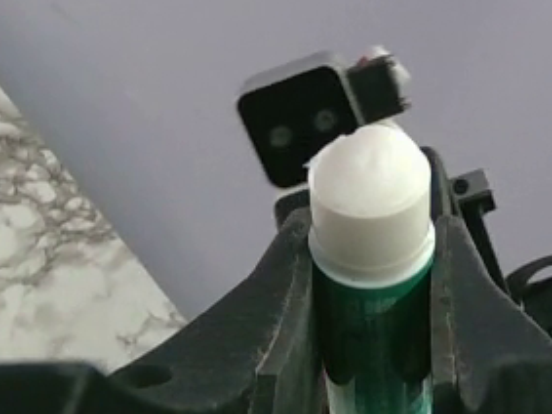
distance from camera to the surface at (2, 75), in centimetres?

roughly 77.2 cm

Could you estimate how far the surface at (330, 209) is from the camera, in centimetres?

roughly 10.7 cm

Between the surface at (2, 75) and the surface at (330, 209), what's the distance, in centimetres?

roughly 72.6 cm

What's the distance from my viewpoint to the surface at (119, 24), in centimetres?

roughly 74.3 cm

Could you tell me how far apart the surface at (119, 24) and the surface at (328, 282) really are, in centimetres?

roughly 67.4 cm

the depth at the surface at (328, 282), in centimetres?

roughly 11.3 cm

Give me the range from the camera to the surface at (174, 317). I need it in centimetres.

roughly 77.7 cm

